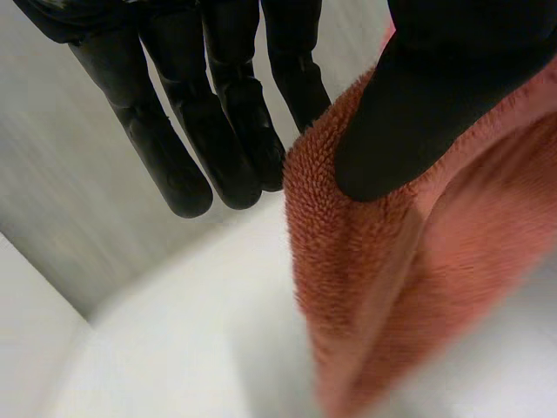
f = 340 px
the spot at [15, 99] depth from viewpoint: 50.6cm.
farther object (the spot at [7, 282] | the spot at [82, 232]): The spot at [82, 232].
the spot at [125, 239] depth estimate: 59.2cm.
